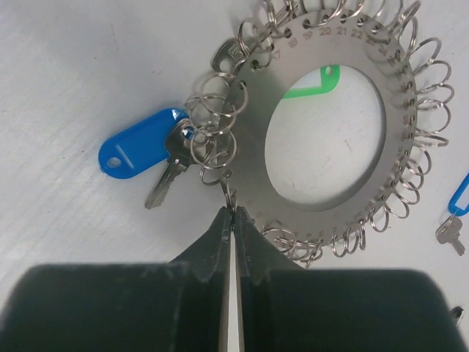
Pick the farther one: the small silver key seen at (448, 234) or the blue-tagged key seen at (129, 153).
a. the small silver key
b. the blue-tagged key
a
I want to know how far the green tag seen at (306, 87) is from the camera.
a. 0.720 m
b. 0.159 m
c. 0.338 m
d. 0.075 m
b
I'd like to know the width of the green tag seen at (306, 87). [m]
0.011 m.
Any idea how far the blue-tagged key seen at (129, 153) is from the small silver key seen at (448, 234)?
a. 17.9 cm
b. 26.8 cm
b
